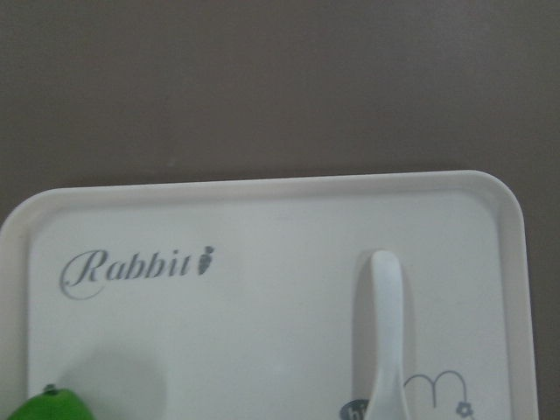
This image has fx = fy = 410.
**the camera and the point at (x=67, y=254) more than 10 cm apart? (yes/no)**
yes

**the camera and the point at (x=152, y=122) more than 17 cm apart? (yes/no)**
yes

**the camera and the point at (x=18, y=385) more than 30 cm apart? (yes/no)**
no

**the camera and the point at (x=276, y=240) more than 20 cm apart? (yes/no)**
yes

